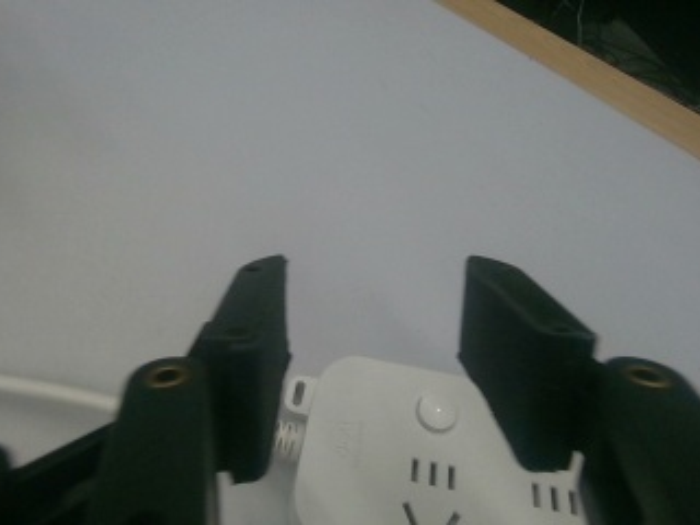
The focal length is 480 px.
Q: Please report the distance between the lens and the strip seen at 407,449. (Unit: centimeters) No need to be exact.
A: It's about 17cm away.
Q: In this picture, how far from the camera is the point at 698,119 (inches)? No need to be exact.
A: The depth is 16in.
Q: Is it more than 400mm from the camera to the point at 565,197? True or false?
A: False.
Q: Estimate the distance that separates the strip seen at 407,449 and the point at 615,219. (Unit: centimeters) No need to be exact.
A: Somewhere around 22cm.
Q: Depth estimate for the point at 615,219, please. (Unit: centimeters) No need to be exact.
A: About 30cm from the camera.
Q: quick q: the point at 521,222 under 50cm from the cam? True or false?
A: True.
